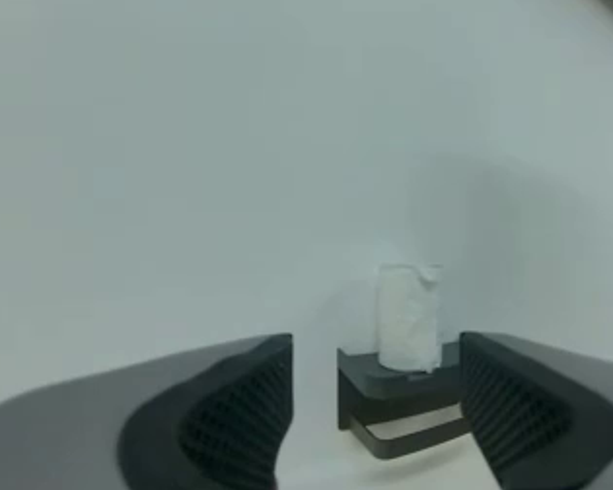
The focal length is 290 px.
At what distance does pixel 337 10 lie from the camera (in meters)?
0.346

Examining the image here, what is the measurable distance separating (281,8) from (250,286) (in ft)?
1.200

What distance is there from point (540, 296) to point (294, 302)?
391 mm

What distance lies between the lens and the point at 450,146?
366 millimetres

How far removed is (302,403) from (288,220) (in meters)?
0.199

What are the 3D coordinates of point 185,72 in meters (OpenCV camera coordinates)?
(-0.151, -0.194, 0.306)

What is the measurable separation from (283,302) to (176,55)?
1.028ft

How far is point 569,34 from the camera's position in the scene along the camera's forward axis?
48.6 cm

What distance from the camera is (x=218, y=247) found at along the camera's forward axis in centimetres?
30.7

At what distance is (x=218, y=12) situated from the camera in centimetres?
31.5

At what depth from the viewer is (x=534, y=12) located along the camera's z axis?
45.6cm

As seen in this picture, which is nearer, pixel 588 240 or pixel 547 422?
pixel 547 422

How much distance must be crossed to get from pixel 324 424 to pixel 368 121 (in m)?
0.367

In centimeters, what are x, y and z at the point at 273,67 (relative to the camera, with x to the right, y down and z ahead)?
(-4.9, -21.7, 32.5)

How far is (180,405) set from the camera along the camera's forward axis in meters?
0.056

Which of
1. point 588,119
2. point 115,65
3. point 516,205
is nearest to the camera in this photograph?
point 115,65

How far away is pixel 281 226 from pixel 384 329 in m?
0.152

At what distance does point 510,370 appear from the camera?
0.062 metres

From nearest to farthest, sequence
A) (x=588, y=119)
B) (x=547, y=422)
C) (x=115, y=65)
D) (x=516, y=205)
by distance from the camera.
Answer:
1. (x=547, y=422)
2. (x=115, y=65)
3. (x=516, y=205)
4. (x=588, y=119)

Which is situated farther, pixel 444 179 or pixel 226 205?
pixel 444 179

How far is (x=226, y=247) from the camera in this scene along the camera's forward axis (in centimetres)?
30.8

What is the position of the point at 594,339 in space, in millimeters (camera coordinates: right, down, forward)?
(554, 223, 409)

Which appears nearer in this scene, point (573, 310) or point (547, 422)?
point (547, 422)
